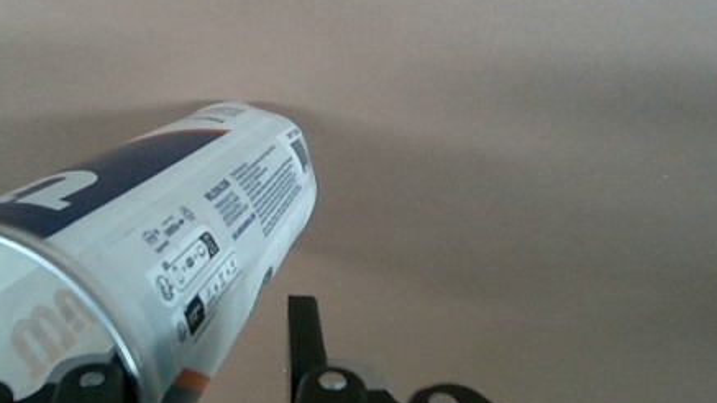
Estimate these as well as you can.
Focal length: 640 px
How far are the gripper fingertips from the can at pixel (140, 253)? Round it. 5 cm
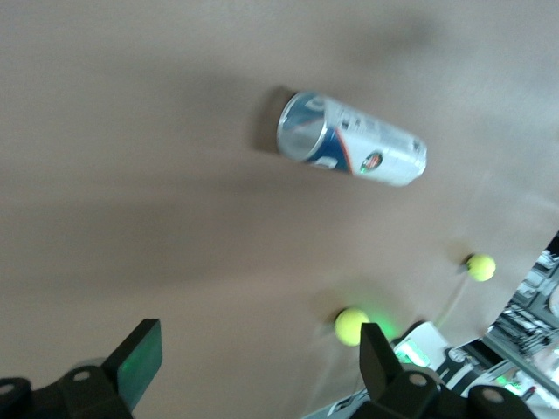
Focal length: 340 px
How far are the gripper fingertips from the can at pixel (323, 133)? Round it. 24 cm
